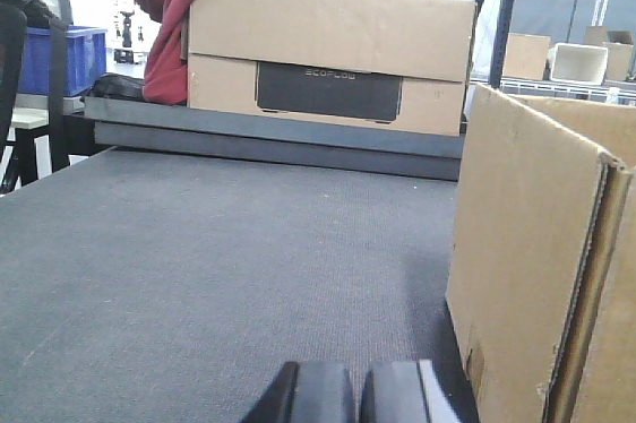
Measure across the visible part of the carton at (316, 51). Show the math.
Actual span ≈ 45.6 cm
Edges: (189, 38), (466, 67)
Apparent span = √((466 - 189)² + (67 - 38)²) = 279 px
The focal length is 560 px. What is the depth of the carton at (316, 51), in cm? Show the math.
Distance = focal length · actual span / apparent span = 560 · 45.6 / 279 = 91.5 cm
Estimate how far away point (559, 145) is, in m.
0.250
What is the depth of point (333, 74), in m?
0.925
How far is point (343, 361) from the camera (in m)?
0.437
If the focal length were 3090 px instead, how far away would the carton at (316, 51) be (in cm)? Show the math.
Distance = focal length · actual span / apparent span = 3090 · 45.6 / 279 = 505.0 cm
